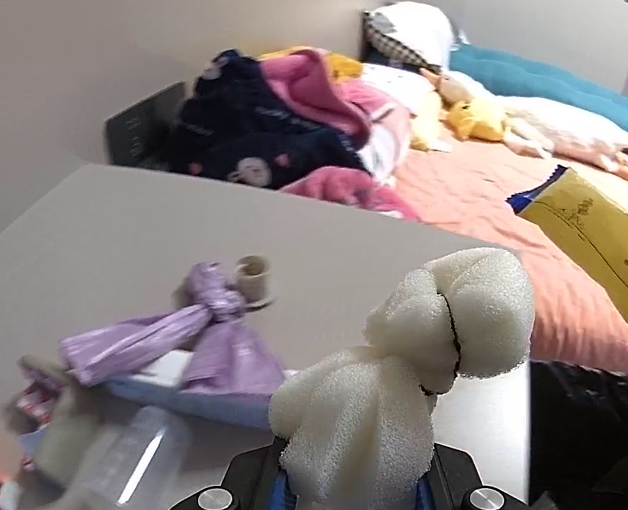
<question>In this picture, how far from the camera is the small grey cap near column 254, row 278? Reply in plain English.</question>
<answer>The z-distance from the camera to the small grey cap near column 254, row 278 is 0.292 meters.</answer>
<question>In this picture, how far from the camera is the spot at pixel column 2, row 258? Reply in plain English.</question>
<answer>The z-distance from the camera to the spot at pixel column 2, row 258 is 0.341 meters.</answer>
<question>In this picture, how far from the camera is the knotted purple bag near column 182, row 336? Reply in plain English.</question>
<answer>The z-distance from the camera to the knotted purple bag near column 182, row 336 is 0.241 meters.</answer>
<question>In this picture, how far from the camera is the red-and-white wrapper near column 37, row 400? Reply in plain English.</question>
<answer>The z-distance from the camera to the red-and-white wrapper near column 37, row 400 is 0.215 meters.</answer>
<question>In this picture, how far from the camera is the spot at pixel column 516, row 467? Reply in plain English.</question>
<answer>The z-distance from the camera to the spot at pixel column 516, row 467 is 0.211 meters.</answer>
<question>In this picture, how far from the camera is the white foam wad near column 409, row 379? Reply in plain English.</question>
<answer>The z-distance from the camera to the white foam wad near column 409, row 379 is 0.090 meters.</answer>
